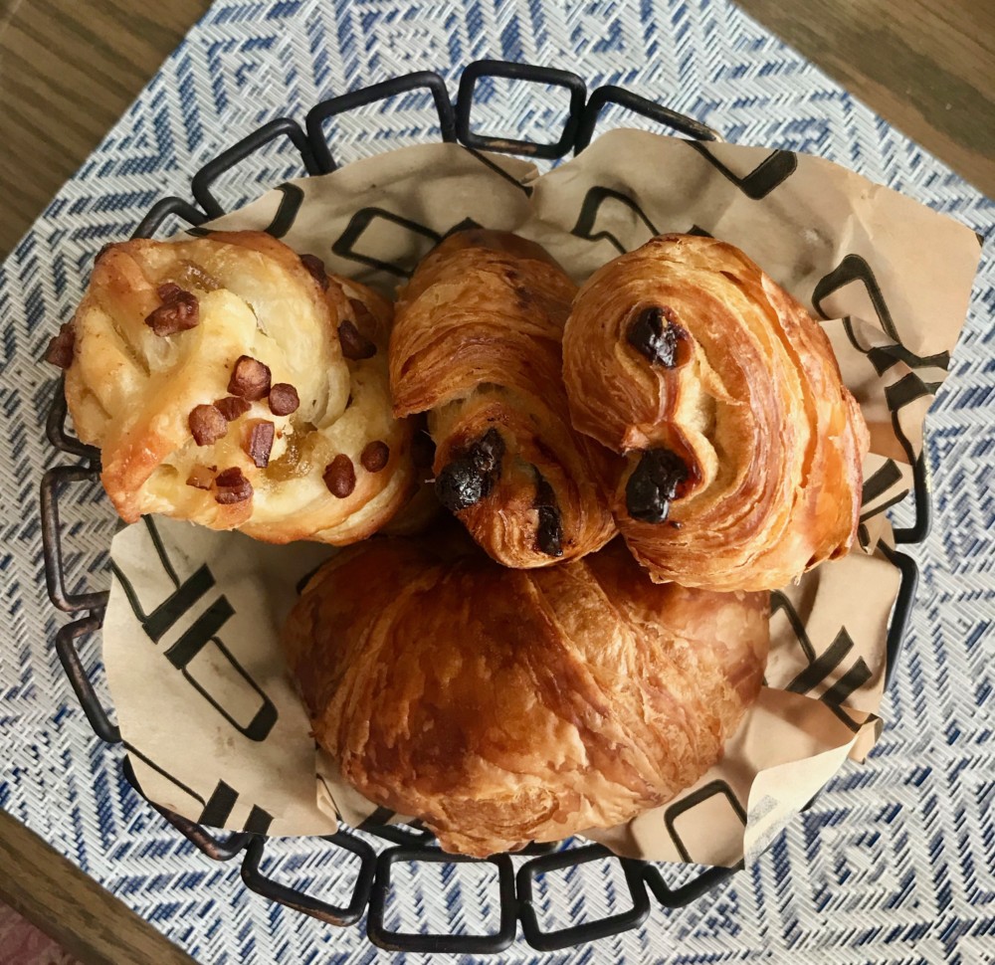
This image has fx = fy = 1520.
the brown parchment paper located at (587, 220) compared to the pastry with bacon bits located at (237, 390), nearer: pastry with bacon bits
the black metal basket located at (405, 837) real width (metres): 0.250
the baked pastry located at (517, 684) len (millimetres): 126
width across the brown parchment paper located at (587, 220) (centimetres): 28.7
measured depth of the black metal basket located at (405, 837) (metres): 0.471
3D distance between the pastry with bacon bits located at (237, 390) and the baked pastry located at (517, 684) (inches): 4.3
